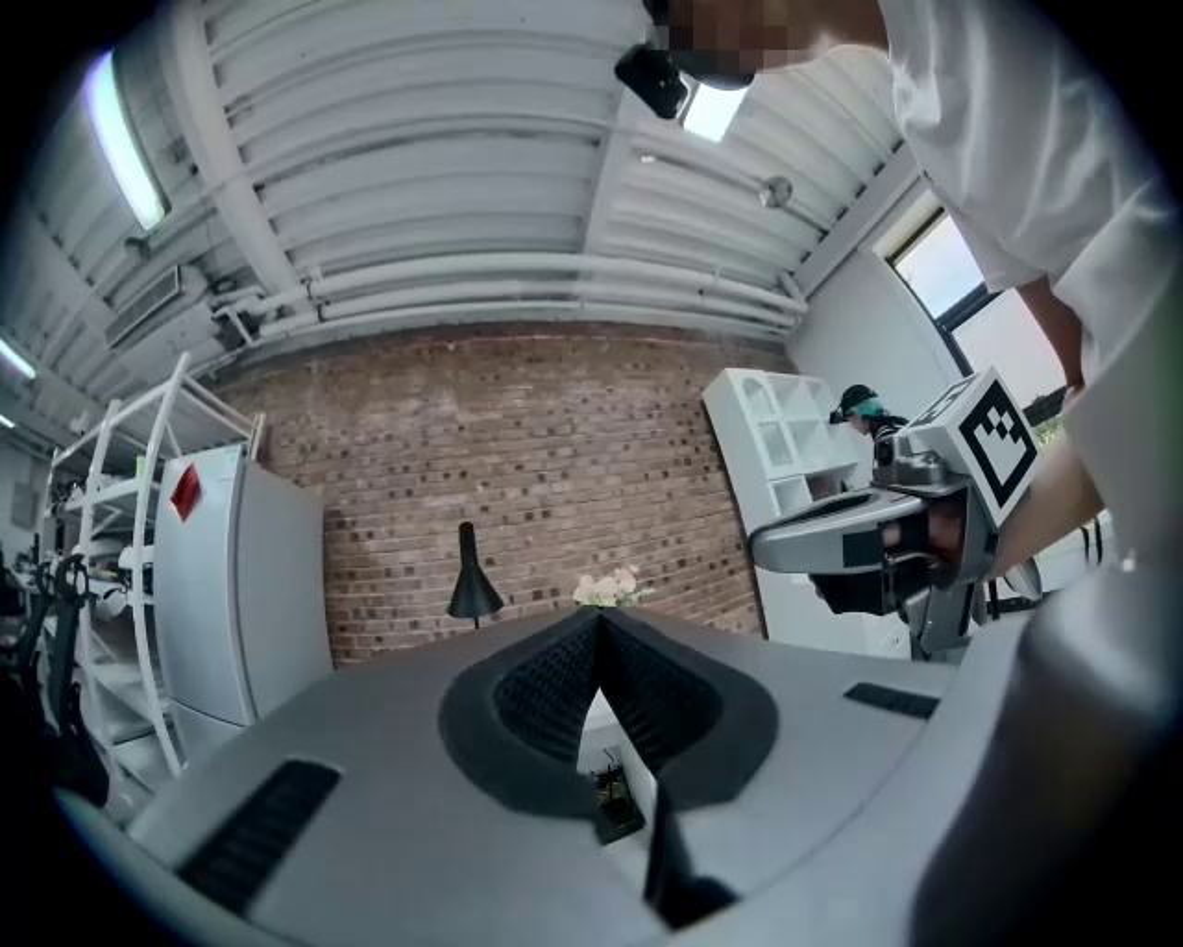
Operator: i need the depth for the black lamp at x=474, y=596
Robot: 61.6 cm.
